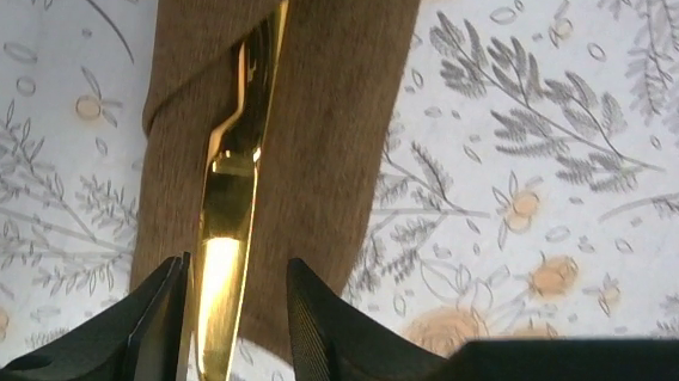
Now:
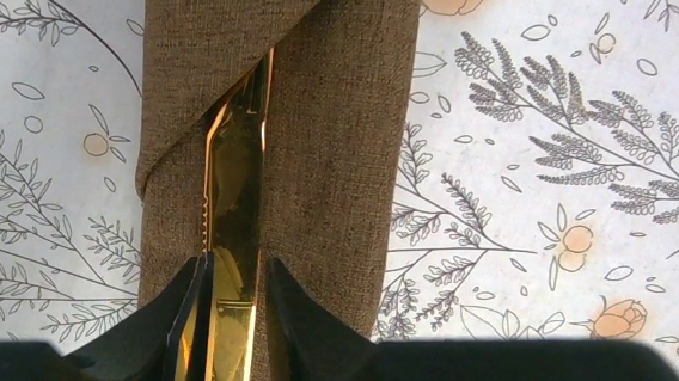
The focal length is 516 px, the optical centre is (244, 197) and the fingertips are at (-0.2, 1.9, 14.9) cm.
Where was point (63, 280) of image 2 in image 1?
[55, 237]
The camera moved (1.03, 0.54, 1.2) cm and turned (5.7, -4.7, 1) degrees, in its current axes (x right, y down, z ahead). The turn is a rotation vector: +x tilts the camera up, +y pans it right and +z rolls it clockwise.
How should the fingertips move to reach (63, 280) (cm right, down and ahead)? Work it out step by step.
Same point in image 1: (55, 237)
Lens distortion: small
Without the rotation = (55, 237) rotated by (-5.7, 4.7, -1) degrees = (101, 290)
Disparity in x = 101 - 63 = 38 px
Pixels from centre = 101 - 244 = -143 px
Depth = (focal length * move right - pixels from centre * move ahead) / disparity = (516 * 1.03 - (-143) * 1.2) / 38 = (531.48 - (-171.6)) / 38 = 703.08 / 38 = 18.5 cm
Right of the camera = (x - centre x) * depth / focal length = (63 - 244) * 18.5 / 516 = -6.5 cm
Down from the camera = (y - centre y) * depth / focal length = (280 - 197) * 18.5 / 516 = 3.0 cm
From the fingertips = (right, down, depth) - fingertips = (-6.5, 3.0, 18.5) - (-0.2, 1.9, 14.9) = (-6.3, 1.1, 3.6) cm
Between the fingers? no
